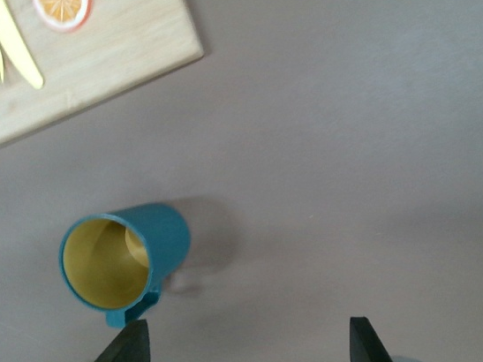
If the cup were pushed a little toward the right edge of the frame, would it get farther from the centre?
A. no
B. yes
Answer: A. no
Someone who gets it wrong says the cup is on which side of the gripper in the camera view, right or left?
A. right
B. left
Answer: A. right
